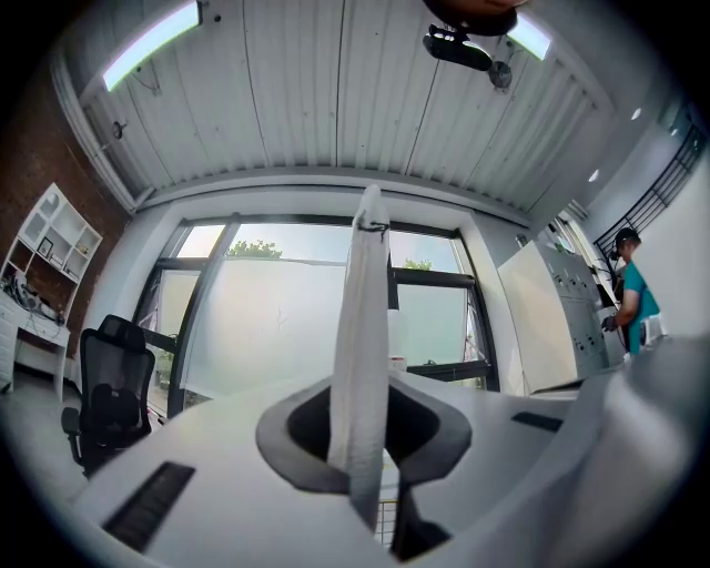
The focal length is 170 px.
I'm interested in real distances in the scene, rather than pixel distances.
The distance of the point at x=443, y=141 from the point at x=216, y=185 is about 2.37 m.
Comparing the point at x=216, y=185 and the point at x=498, y=275, the smaller distance from the camera belongs to the point at x=498, y=275.
Measured from the camera, the point at x=371, y=154 is 1.36 m away.
The z-distance from the camera to the point at x=445, y=375 is 1.01 m.
A straight line from the point at x=440, y=166 to the point at x=371, y=154 would be 0.72 m long.
Looking through the camera, the point at x=443, y=141 is about 1.15 m away.
